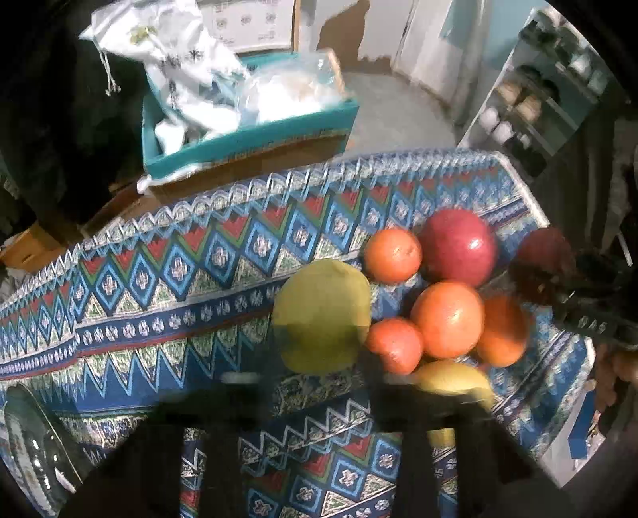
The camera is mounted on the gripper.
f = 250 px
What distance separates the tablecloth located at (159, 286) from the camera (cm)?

16.9 centimetres

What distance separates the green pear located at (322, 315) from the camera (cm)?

10.7 centimetres

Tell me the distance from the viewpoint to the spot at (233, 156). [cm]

31.1 centimetres

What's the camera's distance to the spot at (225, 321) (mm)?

176 millimetres

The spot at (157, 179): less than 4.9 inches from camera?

no

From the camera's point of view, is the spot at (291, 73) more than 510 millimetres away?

no

